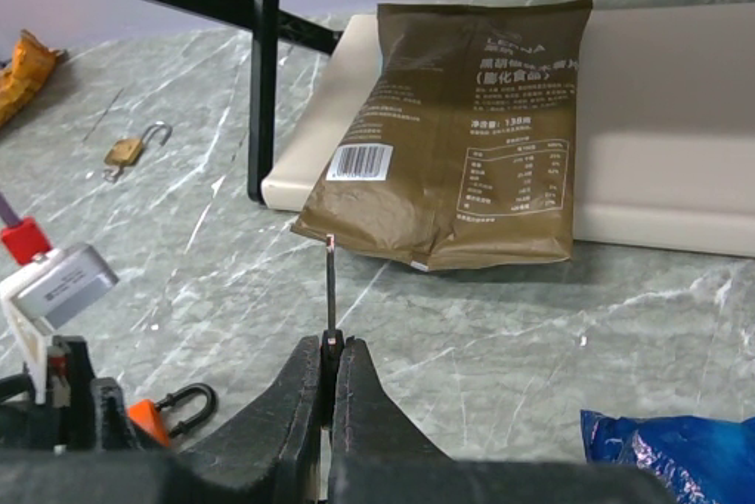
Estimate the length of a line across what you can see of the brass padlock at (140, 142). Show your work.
True size ≈ 8.5 cm
Edges: (104, 170), (165, 124)
Size in pixels = sqrt((165 - 104)^2 + (170 - 124)^2) = 76 px
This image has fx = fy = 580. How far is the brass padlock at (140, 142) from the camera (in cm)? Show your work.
Distance = focal length * true size / size in pixels = 580 * 8.5 / 76 = 64.9 cm
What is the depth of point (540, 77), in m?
0.435
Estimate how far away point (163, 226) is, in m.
0.552
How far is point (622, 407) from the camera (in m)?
0.341
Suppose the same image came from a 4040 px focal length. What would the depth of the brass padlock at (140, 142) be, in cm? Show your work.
Distance = focal length * true size / size in pixels = 4040 * 8.5 / 76 = 451.8 cm
